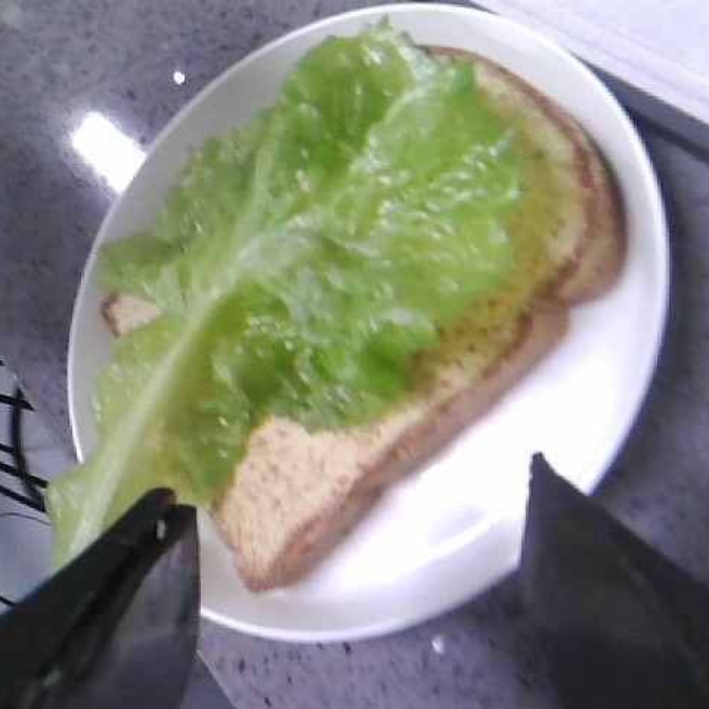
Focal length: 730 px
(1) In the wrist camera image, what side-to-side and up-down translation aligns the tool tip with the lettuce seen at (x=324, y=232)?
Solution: left: 8mm, then up: 31mm
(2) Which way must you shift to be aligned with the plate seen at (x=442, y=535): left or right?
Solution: right
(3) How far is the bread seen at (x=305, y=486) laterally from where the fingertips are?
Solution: left: 13mm
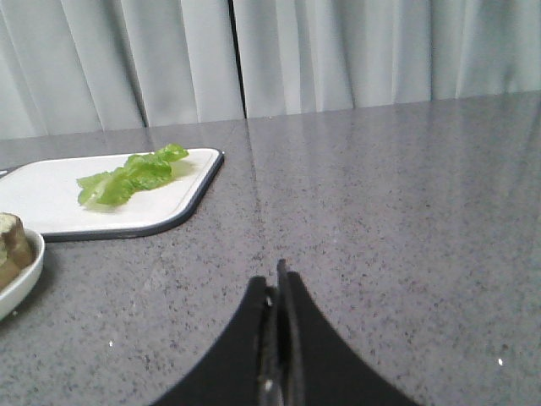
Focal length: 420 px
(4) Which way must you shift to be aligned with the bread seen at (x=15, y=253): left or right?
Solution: left
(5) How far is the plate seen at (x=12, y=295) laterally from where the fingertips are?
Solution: left: 184mm
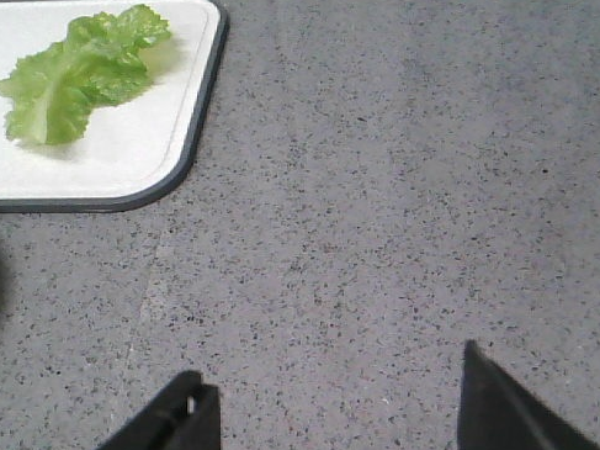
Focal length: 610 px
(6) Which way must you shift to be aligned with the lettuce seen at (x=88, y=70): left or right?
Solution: left
